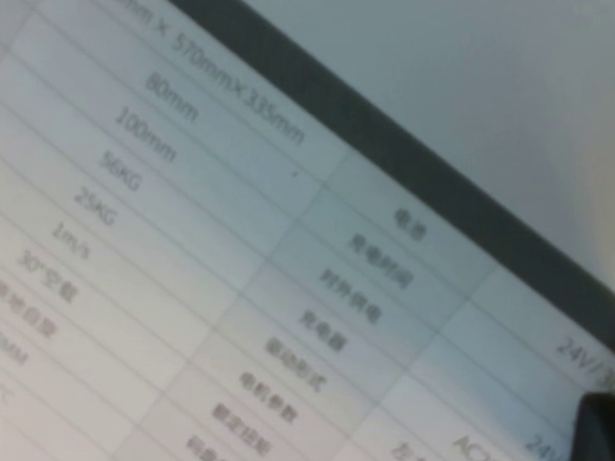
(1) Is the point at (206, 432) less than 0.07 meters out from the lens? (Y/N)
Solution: N
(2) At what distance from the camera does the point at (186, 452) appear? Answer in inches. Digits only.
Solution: 5.3
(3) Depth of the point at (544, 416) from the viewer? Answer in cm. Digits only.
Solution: 12.5
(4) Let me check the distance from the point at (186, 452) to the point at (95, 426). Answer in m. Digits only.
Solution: 0.018
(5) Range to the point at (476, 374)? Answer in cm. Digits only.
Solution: 12.7
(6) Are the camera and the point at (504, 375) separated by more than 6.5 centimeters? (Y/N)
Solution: Y
